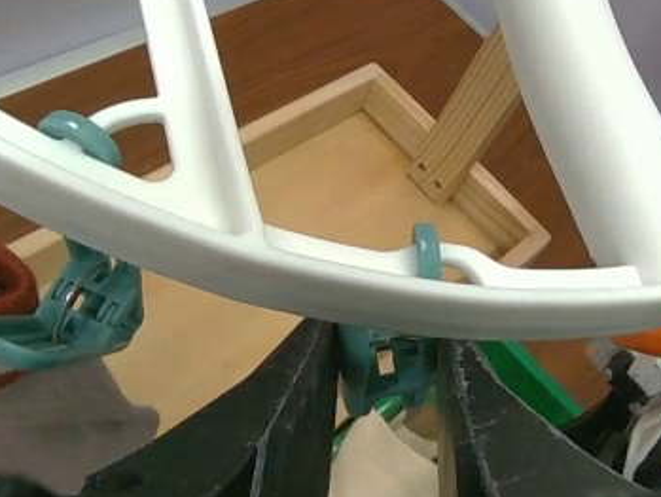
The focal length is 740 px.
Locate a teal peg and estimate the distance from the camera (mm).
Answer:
[387,361], 141 mm

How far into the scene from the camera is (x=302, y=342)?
0.126 metres

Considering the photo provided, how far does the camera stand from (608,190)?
13.5 cm

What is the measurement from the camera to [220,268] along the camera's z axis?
109 millimetres

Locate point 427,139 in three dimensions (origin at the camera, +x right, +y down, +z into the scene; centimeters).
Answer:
(8.6, -9.6, 64.5)

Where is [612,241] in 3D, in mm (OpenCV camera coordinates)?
(53, -1, 134)

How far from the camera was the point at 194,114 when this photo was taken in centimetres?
11.8

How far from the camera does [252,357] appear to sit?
0.570 meters

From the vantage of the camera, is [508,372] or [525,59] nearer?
[525,59]

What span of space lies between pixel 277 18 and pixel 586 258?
0.400m

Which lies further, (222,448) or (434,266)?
(434,266)

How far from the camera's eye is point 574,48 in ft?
0.466

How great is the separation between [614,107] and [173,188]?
85mm

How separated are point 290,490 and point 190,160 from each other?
5.0cm

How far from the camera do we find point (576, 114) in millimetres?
140

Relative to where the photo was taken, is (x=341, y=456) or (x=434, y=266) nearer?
(x=434, y=266)

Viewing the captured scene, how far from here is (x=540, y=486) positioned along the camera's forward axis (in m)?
0.069

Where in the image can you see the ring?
(567,296)

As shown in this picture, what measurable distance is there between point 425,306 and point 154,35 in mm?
62
